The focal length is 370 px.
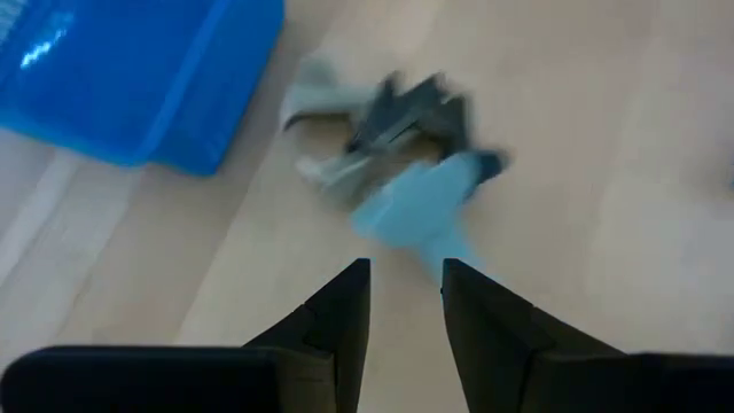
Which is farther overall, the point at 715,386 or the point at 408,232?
the point at 408,232

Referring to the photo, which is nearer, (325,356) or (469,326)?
(325,356)

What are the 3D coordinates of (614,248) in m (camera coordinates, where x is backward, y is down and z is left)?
(-0.146, 0.015, -0.097)

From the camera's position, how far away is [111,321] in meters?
0.151

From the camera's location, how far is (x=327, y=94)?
0.476ft

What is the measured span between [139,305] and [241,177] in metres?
0.067

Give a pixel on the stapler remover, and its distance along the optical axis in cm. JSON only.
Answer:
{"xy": [384, 131], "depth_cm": 13.0}

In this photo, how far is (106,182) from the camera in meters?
0.166

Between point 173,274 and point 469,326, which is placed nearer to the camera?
point 469,326

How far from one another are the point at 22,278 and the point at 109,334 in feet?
0.159

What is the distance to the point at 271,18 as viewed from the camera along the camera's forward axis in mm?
159

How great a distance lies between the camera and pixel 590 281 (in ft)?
0.471

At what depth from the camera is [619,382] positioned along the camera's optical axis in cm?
4.0

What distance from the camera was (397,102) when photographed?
0.134 meters

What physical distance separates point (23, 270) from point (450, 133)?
189 mm

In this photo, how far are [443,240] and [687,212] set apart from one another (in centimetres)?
10.7

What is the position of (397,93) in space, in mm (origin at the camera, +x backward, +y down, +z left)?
(-136, -43, -10)

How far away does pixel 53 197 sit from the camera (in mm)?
166
